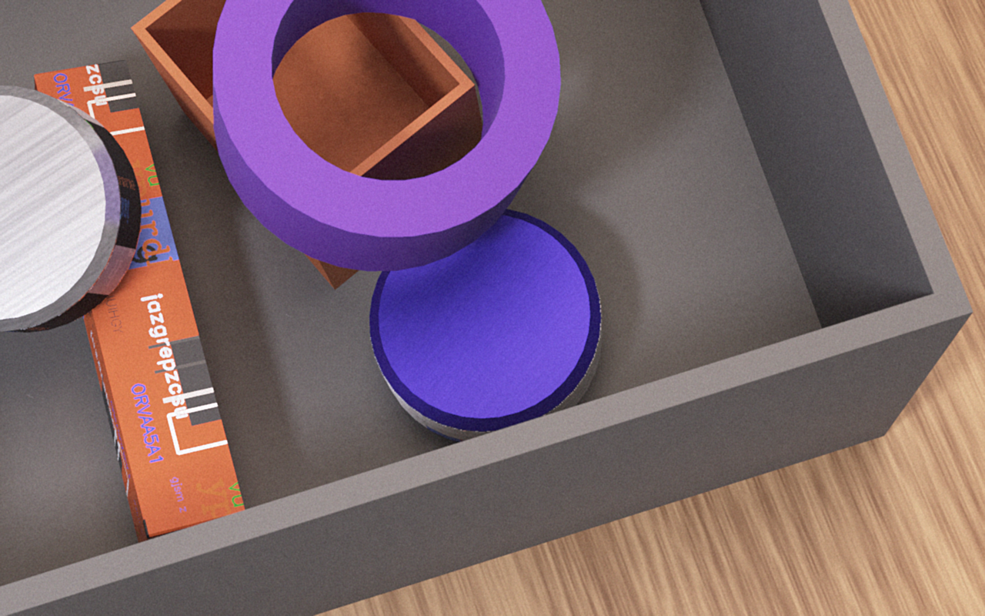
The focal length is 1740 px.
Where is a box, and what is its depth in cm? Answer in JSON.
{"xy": [151, 342], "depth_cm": 62.7}
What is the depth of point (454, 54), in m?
0.70
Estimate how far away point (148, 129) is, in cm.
70.0
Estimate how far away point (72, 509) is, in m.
0.66
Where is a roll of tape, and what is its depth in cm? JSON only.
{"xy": [371, 208], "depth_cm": 55.4}
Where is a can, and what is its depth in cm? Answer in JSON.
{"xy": [489, 330], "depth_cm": 63.1}
